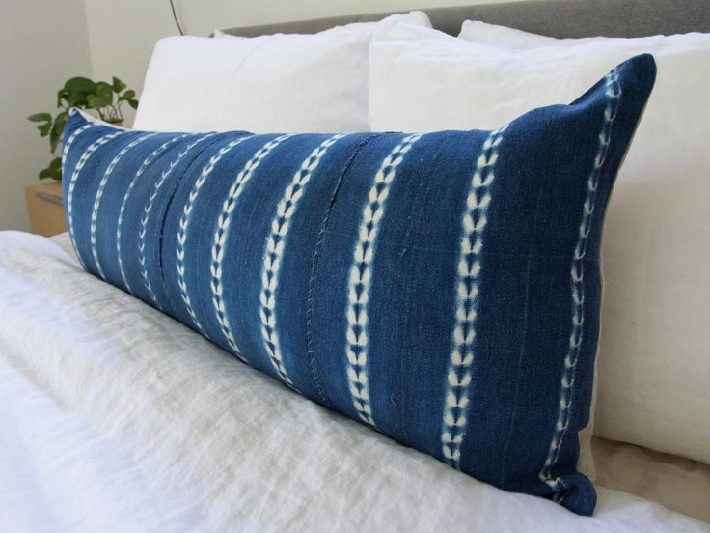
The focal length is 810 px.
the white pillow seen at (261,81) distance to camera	162 centimetres
